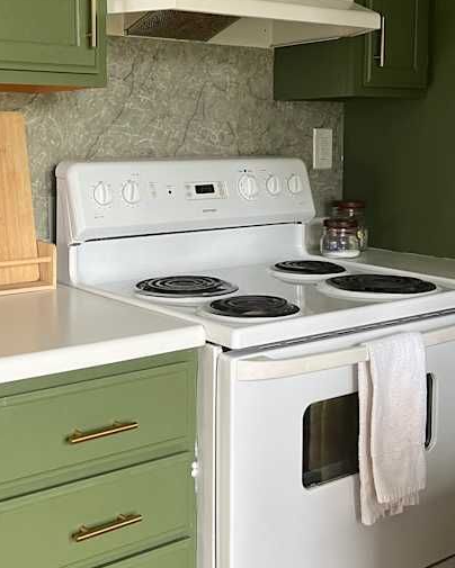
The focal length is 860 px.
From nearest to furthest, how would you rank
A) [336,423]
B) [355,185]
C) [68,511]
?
[68,511]
[336,423]
[355,185]

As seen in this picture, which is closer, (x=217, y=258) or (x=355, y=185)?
(x=217, y=258)

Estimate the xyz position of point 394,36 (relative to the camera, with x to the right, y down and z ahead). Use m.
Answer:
(0.48, -0.71, 2.45)

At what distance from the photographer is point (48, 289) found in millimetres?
2031

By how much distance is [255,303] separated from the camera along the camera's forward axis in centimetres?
190

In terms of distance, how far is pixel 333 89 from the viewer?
2.46 metres

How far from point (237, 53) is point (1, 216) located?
937 mm

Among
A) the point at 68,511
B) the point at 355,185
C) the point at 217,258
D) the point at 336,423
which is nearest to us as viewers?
the point at 68,511

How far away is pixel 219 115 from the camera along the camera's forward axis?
2.52m

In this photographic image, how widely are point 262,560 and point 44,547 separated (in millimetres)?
458

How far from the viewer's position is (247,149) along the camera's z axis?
261 cm

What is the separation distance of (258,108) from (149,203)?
0.60 metres

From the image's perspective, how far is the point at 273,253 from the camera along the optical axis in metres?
2.53

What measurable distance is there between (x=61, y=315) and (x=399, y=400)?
2.42ft

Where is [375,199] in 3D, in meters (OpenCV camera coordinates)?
(0.47, -0.27, 2.79)

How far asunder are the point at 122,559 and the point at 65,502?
183 mm

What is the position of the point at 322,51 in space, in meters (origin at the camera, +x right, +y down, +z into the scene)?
(0.28, -0.67, 2.48)

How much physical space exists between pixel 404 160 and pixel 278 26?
0.59 meters

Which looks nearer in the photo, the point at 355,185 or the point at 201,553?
the point at 201,553

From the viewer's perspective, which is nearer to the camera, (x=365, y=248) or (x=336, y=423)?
(x=336, y=423)

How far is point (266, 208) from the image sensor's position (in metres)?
2.48

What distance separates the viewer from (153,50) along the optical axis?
234 centimetres

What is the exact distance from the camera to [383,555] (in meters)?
2.01
